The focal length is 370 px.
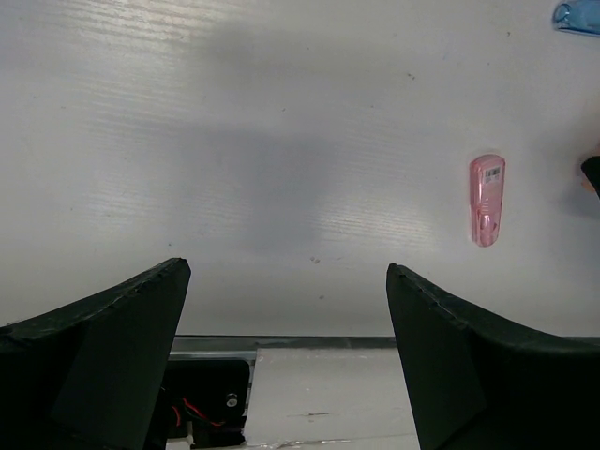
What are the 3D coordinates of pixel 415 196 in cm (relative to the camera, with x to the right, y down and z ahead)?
(9.6, -2.7, 30.5)

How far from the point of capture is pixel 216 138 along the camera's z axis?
0.254 metres

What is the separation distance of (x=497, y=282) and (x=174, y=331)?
13.23 inches

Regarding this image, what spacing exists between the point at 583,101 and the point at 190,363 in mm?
402

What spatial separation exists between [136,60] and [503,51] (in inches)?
10.04

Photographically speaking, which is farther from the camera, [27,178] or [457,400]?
[27,178]

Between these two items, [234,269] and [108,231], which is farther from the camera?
[234,269]

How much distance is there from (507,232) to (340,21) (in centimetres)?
24.1

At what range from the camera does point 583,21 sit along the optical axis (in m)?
0.258

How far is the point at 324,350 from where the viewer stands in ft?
1.172

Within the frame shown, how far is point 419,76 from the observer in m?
0.263

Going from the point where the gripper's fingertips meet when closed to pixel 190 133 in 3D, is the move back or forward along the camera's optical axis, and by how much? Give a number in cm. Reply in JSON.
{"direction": "forward", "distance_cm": 10.0}

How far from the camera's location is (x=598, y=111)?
0.997 feet

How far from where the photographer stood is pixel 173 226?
276mm

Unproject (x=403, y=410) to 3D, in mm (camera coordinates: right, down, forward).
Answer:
(120, 210, 422)

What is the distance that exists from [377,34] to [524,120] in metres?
0.145

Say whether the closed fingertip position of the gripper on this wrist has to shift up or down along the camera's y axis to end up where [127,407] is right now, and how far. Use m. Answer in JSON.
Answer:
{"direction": "down", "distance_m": 0.033}

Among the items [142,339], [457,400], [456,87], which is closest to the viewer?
[457,400]

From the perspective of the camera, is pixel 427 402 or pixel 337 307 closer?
pixel 427 402

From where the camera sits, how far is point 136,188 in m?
0.259

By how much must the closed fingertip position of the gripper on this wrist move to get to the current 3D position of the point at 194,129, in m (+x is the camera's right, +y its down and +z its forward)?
(-0.066, -0.084, 0.100)

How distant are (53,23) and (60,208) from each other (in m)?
0.116

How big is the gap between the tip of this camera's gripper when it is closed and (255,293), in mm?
175

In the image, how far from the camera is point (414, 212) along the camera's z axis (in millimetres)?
312

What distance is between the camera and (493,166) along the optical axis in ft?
0.966

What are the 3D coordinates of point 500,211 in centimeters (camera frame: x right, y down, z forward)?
(17.4, -1.5, 31.9)

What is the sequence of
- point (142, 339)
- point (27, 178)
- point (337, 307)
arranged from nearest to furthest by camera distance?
point (142, 339), point (27, 178), point (337, 307)
